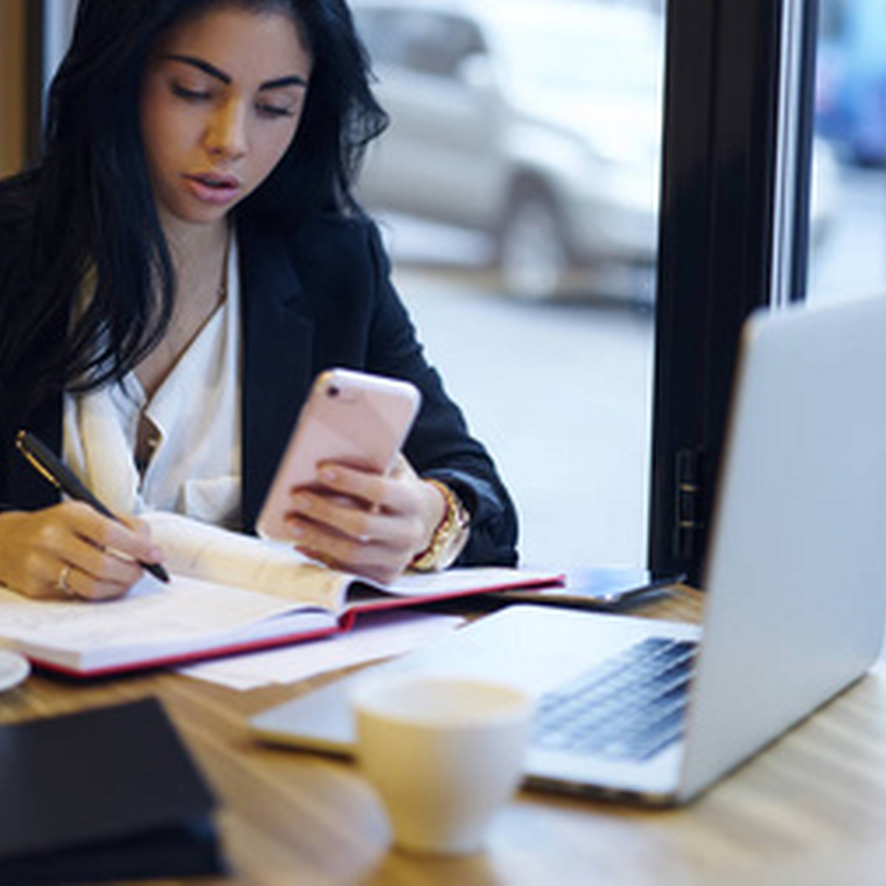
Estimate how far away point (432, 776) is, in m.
0.947
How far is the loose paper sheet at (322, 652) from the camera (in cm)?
133.6
